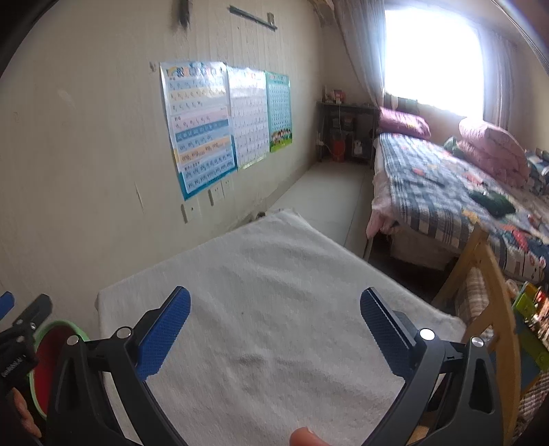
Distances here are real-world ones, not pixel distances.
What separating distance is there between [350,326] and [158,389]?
1.027 feet

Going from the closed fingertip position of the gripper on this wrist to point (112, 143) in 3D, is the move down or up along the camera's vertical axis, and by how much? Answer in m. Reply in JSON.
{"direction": "up", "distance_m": 0.310}

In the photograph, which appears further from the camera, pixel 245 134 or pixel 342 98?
pixel 342 98

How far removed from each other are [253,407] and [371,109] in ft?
8.88

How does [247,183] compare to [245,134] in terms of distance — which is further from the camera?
[247,183]

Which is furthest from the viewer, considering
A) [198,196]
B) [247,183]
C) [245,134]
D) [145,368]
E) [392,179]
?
[247,183]

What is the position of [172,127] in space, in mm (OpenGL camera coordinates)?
(-389, 394, -656)

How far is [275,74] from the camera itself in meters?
1.16

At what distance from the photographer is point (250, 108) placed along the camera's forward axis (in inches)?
41.81

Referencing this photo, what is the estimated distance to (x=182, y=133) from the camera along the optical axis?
0.71 m

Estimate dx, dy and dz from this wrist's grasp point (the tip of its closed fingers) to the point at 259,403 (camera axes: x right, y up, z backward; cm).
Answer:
(-2.2, -18.5, -7.6)

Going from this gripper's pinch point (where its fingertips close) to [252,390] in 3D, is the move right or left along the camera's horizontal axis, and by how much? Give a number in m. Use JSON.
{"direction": "left", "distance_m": 0.032}

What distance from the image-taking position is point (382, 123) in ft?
5.79

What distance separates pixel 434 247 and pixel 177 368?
65.4 cm

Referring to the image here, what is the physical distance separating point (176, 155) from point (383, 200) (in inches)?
29.51

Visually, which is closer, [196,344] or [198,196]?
[196,344]

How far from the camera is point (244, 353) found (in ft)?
0.89

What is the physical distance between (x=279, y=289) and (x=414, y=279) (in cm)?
47.7

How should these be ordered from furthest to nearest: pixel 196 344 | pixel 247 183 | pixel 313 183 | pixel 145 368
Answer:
pixel 313 183 → pixel 247 183 → pixel 196 344 → pixel 145 368

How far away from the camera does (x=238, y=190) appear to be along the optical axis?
1164mm

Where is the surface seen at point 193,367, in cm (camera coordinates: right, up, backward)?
(-12.0, -19.9, -24.6)

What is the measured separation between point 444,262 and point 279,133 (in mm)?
1352

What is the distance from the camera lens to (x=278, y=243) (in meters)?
0.47

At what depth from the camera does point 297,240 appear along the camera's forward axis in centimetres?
48.1

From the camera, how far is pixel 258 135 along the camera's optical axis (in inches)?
47.34

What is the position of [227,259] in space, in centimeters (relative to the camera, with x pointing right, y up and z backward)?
(-10.2, -6.0, -44.1)

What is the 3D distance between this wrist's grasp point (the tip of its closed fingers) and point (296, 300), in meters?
0.23
